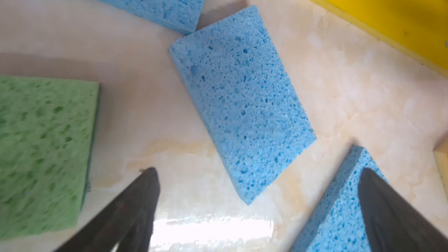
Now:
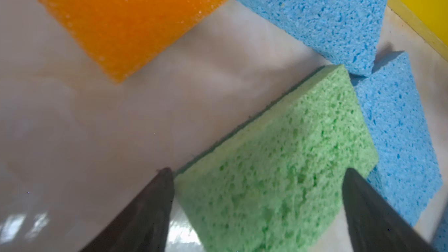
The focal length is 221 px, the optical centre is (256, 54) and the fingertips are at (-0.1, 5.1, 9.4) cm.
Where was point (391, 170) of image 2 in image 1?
[232, 127]
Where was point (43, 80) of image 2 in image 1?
out of view
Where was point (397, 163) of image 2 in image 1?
[242, 119]
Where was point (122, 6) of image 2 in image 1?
out of view
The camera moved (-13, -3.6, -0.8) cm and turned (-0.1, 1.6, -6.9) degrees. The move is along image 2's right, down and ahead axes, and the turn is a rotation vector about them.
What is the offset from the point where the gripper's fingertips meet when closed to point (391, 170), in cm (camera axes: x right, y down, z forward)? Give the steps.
In image 1: (232, 127)
Lens distortion: small
Corrected for the turn = (232, 127) rotated by (0.1, -1.6, 6.9) degrees = (217, 123)
Parallax in x = 217 - 391 = -174 px
Pixels from centre = 217 - 256 = -39 px
Depth = (focal length × move right - pixels from centre × move ahead) / parallax = (221 × (-13) - (-39) × (-0.8)) / (-174) = (-2873 - 31.2) / (-174) = -2904.2 / (-174) = 16.7 cm
Right of the camera ≈ 10.3 cm
Down from the camera ≈ 8.3 cm
Offset = (right, down, depth) - fingertips = (10.3, 8.3, 16.7) - (-0.1, 5.1, 9.4) = (10.4, 3.2, 7.3) cm
Between the fingers? no
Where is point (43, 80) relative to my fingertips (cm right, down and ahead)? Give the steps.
In image 1: out of view, so can't triangulate
Estimated depth ≈ 9.0 cm
Right of the camera = (x - centre x) × depth / focal length = (43 - 256) × 9.0 / 221 = -8.7 cm
Down from the camera = (y - centre y) × depth / focal length = (80 - 54) × 9.0 / 221 = 1.1 cm
Offset = (right, down, depth) - fingertips = (-8.7, 1.1, 9.0) - (-0.1, 5.1, 9.4) = (-8.6, -4.0, -0.4) cm
Between the fingers? no
